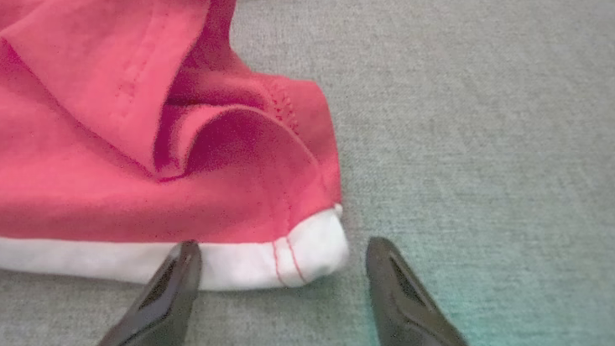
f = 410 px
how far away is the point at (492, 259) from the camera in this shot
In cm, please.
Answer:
11.4 centimeters
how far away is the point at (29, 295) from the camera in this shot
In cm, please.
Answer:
9.7 centimeters
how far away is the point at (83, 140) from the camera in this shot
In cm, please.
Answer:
12.0 centimeters
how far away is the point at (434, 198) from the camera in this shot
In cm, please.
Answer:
12.6 centimeters
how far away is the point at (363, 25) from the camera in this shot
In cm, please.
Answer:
18.8 centimeters
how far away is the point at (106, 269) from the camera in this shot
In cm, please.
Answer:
9.9 centimeters
